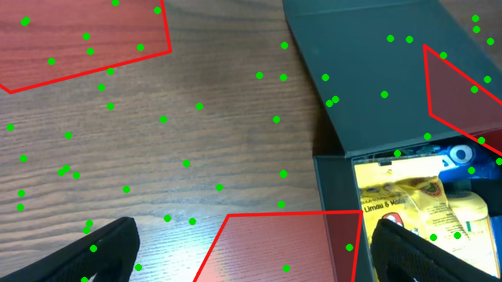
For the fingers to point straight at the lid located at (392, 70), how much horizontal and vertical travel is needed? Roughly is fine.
142 millimeters right, 23 millimeters up
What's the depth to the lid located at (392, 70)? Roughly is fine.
257 millimeters
